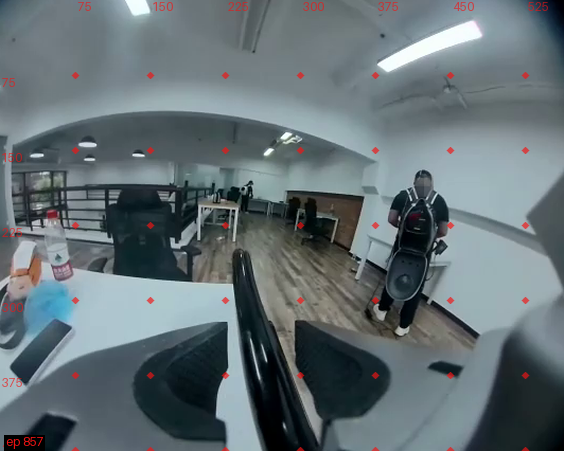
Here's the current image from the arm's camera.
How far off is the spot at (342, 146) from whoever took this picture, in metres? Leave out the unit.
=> 2.82
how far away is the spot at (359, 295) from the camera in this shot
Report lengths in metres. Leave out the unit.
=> 2.03
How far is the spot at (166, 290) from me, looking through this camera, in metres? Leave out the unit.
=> 0.39
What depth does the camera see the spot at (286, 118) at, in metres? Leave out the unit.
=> 2.42
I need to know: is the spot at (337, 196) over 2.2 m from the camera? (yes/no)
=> Yes.
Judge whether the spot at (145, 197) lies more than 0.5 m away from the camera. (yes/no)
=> Yes.
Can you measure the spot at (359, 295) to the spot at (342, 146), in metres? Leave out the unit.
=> 2.53
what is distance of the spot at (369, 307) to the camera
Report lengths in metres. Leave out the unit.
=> 1.76
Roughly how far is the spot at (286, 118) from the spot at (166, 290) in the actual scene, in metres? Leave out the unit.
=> 2.85
